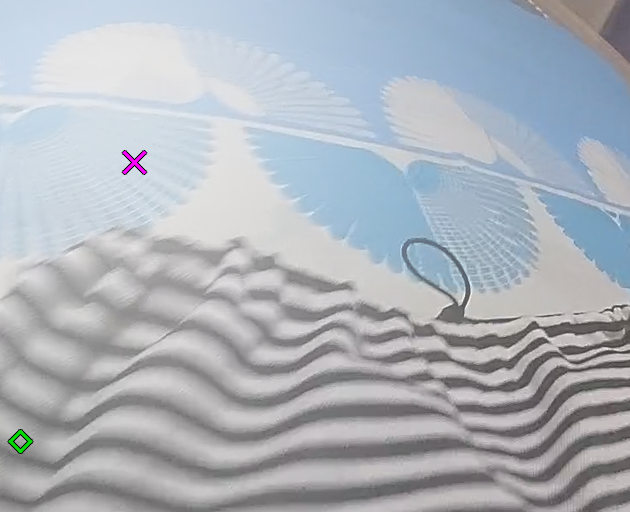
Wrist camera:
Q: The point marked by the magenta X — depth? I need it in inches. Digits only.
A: 14.4
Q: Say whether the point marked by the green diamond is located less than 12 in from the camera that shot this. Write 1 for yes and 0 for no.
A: 1
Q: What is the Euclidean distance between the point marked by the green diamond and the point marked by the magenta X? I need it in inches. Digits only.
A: 8.3
